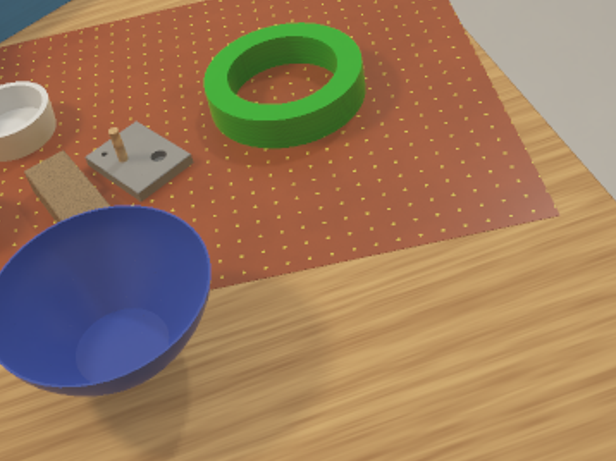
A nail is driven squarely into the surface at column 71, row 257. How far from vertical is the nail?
around 58°
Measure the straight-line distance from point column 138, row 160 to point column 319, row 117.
around 12.2cm
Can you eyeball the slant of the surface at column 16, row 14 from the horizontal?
around 90°
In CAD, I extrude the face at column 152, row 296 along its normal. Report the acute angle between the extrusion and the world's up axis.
around 46°
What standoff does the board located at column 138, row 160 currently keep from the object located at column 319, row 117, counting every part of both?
around 3.1cm
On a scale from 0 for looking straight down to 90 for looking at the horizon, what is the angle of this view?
around 45°
